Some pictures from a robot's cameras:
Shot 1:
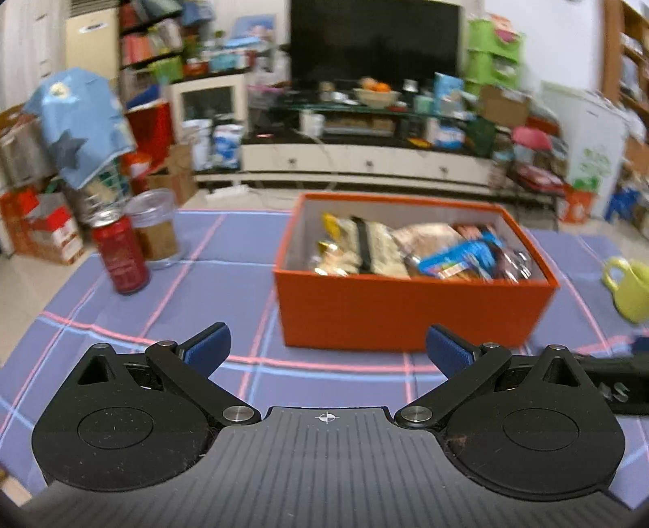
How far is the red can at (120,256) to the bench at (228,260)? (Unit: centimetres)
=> Approx. 17 cm.
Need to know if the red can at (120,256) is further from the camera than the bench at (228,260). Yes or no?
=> No.
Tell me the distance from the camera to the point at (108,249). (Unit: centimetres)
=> Approx. 33 cm.
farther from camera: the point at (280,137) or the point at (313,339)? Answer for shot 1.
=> The point at (280,137).
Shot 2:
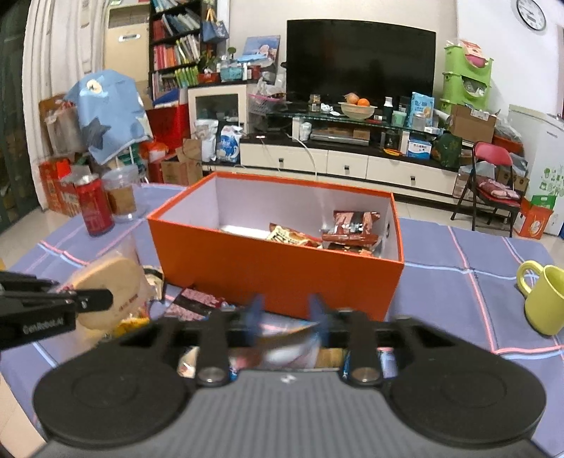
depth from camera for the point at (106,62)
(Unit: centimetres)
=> Approx. 149 cm.
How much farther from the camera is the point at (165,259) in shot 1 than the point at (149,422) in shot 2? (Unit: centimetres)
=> 38 cm.
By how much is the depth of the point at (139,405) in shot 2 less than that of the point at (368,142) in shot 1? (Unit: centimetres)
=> 146 cm.
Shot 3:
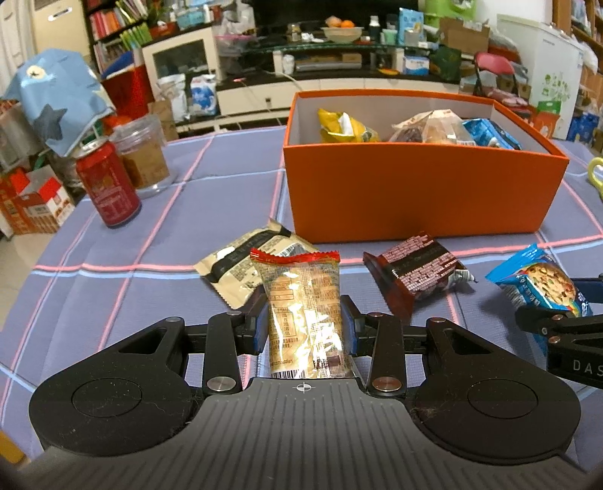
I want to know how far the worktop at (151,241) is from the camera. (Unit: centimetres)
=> Approx. 30 cm.
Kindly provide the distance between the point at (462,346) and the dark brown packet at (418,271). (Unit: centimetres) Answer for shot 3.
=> Approx. 13 cm.
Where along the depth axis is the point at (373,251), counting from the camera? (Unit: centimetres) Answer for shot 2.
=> Approx. 35 cm.
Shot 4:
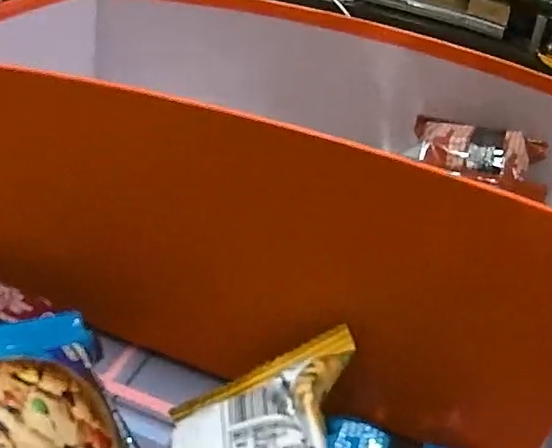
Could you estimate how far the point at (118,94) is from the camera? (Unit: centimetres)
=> Approx. 18 cm.
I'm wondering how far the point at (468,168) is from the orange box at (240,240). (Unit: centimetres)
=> Approx. 12 cm.
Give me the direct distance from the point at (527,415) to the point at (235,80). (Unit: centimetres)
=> Approx. 24 cm.
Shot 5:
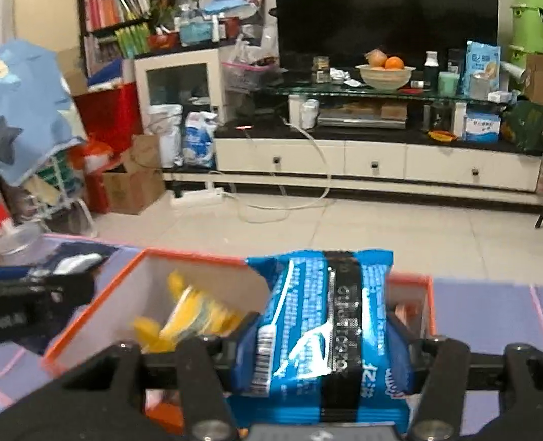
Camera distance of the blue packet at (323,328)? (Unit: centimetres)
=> Approx. 12 cm.
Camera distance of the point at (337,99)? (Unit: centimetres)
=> Approx. 156 cm.
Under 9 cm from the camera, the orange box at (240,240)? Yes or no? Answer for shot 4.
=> No.
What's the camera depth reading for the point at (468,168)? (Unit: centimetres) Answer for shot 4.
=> Approx. 25 cm.
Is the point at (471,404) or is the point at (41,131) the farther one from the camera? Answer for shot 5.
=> The point at (41,131).
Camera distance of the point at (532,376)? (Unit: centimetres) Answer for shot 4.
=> Approx. 17 cm.
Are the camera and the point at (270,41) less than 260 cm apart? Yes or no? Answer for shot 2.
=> Yes.
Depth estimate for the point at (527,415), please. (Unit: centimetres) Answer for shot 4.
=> Approx. 18 cm.
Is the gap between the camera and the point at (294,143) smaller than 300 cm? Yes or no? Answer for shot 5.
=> Yes.
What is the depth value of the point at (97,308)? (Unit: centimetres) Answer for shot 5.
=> Approx. 32 cm.
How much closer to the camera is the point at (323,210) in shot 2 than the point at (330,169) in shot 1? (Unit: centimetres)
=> 117 cm.
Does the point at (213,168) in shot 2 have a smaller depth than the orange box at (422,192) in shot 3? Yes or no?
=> No.
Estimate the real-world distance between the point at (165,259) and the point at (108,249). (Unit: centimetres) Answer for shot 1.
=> Approx. 10 cm.
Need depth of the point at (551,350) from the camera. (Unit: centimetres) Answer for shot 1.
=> Approx. 8 cm.
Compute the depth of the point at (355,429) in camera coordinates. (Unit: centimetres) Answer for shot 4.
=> Approx. 17 cm.
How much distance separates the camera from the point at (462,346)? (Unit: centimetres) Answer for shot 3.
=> Approx. 8 cm.
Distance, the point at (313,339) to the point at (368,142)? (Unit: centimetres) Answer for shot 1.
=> Approx. 138 cm.
